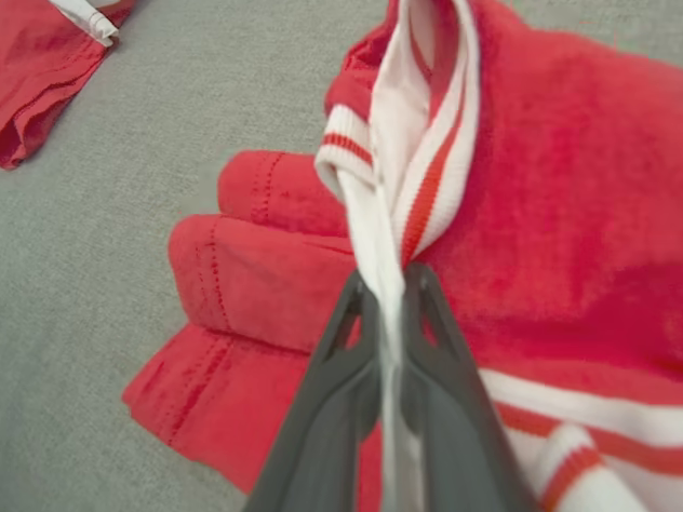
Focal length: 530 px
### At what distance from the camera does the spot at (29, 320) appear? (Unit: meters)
0.266 m

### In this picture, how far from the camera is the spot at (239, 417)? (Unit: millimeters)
168 mm

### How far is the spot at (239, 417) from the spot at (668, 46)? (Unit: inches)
7.3 in

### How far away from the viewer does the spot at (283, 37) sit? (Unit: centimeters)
28.6 cm

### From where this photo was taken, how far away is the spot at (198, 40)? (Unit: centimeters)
33.2 cm

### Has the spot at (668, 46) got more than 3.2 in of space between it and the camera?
yes

